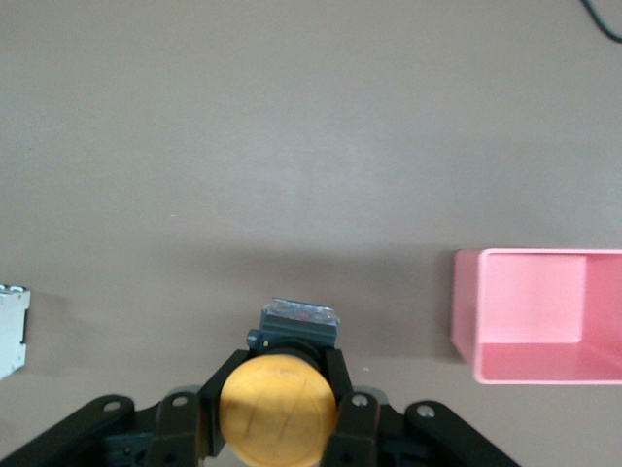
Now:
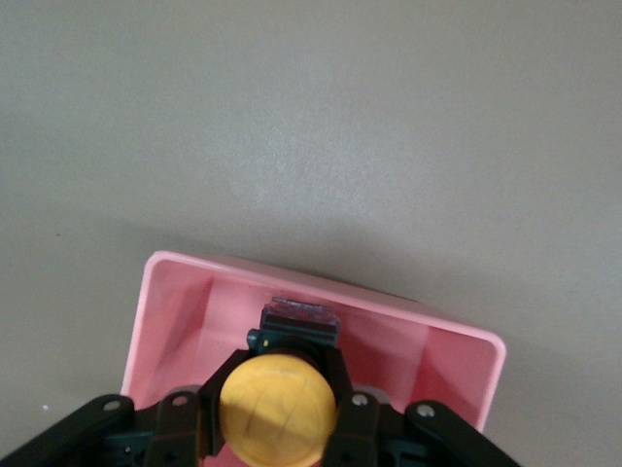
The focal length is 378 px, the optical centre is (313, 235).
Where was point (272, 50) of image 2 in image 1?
[462, 123]
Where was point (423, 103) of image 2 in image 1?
[554, 134]
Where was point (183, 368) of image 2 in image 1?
[460, 318]
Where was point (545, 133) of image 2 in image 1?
out of view
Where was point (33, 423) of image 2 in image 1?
[361, 380]
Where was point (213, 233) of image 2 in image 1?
[449, 237]
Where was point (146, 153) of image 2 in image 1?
[400, 199]
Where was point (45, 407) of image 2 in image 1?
[366, 368]
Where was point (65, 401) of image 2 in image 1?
[378, 361]
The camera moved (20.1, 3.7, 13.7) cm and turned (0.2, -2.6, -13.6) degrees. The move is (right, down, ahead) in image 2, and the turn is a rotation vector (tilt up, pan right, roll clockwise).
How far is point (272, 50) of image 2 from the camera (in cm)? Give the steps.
Match in image 1: (462, 123)
Lens distortion: small
Without the rotation = (462, 123) rotated by (-0.2, 2.6, 13.6) degrees = (505, 163)
Disparity in x = 505 - 272 = 233 px
Pixels from centre = 505 - 313 = 192 px
Depth = (focal length * move right - pixels from centre * move ahead) / disparity = (378 * 20.1 - 192 * 13.7) / 233 = (7597.8 - 2630.4) / 233 = 4967.4 / 233 = 21.3 cm
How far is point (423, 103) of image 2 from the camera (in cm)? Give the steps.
Match in image 1: (554, 134)
Lens distortion: small
Without the rotation = (554, 134) rotated by (-0.2, 2.6, 13.6) degrees = (596, 196)
Disparity in x = 596 - 423 = 173 px
Pixels from centre = 596 - 313 = 283 px
Depth = (focal length * move right - pixels from centre * move ahead) / disparity = (378 * 20.1 - 283 * 13.7) / 173 = (7597.8 - 3877.1) / 173 = 3720.7 / 173 = 21.5 cm
